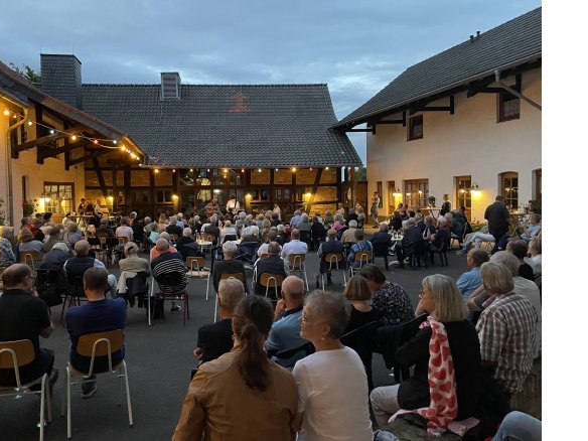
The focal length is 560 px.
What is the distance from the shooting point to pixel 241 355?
7.46 feet

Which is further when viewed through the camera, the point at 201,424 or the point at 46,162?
the point at 46,162

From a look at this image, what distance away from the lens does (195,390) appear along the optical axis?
7.40 ft

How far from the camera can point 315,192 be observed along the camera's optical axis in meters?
23.2

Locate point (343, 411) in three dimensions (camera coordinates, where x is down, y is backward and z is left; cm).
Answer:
(84, -252, -22)

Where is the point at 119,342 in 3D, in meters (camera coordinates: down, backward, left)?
(0.88, -3.94, 1.25)

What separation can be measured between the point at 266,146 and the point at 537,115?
11.0 m

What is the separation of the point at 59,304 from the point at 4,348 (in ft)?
14.4

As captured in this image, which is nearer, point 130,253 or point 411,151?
point 130,253

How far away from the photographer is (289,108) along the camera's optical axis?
1017 inches

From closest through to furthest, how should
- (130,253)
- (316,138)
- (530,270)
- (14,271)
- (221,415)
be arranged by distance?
(221,415) → (14,271) → (530,270) → (130,253) → (316,138)

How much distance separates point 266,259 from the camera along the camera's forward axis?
7270mm

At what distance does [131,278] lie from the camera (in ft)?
23.0

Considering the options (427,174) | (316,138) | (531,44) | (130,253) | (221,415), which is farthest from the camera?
(316,138)

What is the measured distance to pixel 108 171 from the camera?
22.0 metres

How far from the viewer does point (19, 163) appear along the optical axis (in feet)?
47.1

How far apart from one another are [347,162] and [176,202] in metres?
6.90

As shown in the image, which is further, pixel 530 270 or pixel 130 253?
pixel 130 253

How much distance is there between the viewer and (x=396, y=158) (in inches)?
841

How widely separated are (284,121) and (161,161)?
642cm

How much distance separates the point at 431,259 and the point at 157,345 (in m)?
7.69

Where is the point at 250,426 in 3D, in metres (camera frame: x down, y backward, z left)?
(0.82, -2.23, 0.17)

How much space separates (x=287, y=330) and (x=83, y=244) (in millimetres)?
3975
